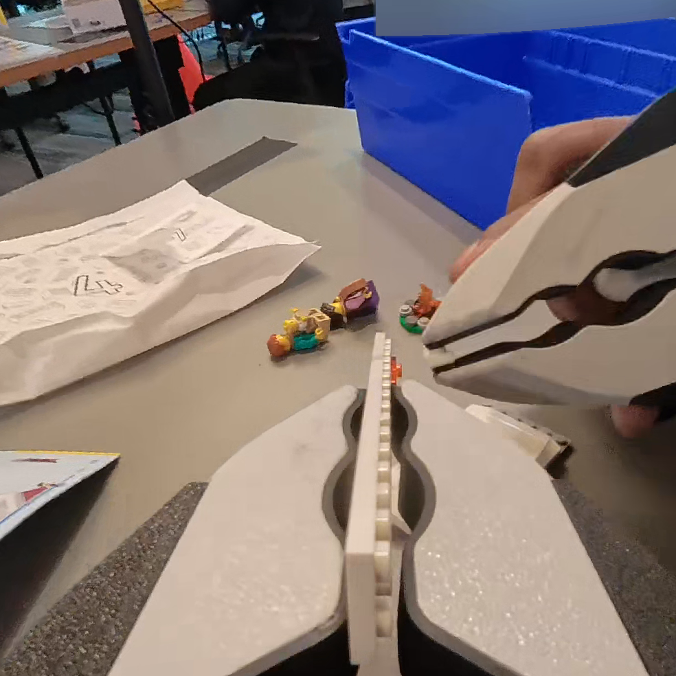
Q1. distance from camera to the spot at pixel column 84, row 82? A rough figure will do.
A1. Close to 1.96 m.

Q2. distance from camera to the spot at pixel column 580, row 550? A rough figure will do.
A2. Close to 0.07 m.

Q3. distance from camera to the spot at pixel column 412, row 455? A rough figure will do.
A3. Close to 0.10 m.

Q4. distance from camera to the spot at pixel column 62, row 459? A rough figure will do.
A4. Close to 0.26 m.

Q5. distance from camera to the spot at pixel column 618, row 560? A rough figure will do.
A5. Close to 0.07 m.

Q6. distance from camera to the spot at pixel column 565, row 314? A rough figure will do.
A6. Close to 0.22 m.

